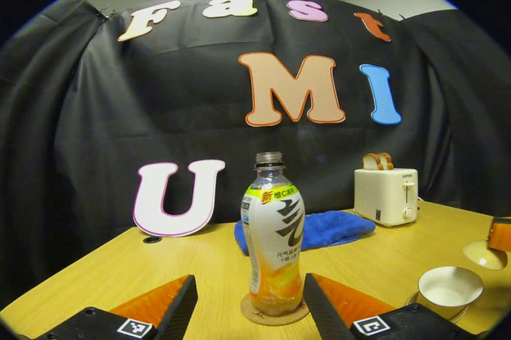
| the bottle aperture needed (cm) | 5.4 |
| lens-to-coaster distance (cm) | 18.9 |
